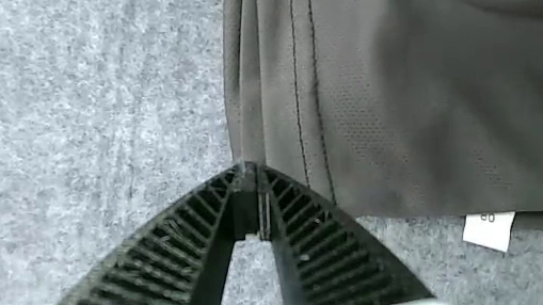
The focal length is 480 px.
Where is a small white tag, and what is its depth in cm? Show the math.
Location: (489, 229)
Endpoints: (465, 223), (510, 232)
Size in the image = √((510 − 465)² + (232 − 223)²) = 46 px
Real size ≈ 1.5 cm
Depth = focal length × real size ÷ size in the image = 480 × 1.5 ÷ 46 = 15.7 cm
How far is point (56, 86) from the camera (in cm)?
17.0
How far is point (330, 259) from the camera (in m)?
0.090
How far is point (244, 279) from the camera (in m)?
0.168
